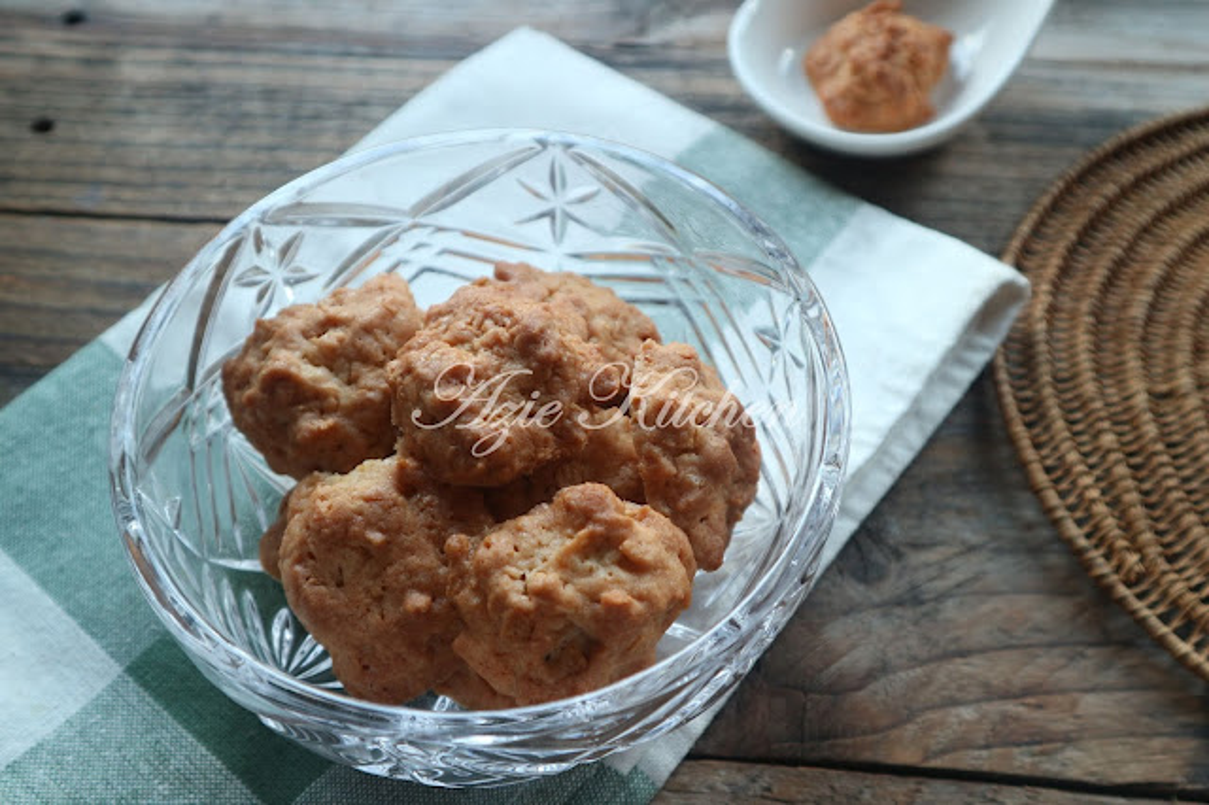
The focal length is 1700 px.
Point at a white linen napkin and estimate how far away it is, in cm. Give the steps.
Location: (835, 240)
Opposite edges: (480, 51), (949, 407)
Size in pixels = √((949 − 480)² + (407 − 51)²) = 589 px
Actual size ≈ 15.0 cm
Distance = focal length × actual size / size in pixels = 1700 × 15.0 / 589 = 43.3 cm
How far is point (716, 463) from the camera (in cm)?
34.2
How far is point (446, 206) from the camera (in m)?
0.42
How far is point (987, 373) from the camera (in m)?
0.43
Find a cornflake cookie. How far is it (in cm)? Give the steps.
Location: (569, 594)
Opposite edges: (454, 645), (686, 541)
Size in pixels = √((686 − 454)² + (645 − 541)²) = 254 px
Actual size ≈ 4.8 cm
Distance = focal length × actual size / size in pixels = 1700 × 4.8 / 254 = 32.1 cm
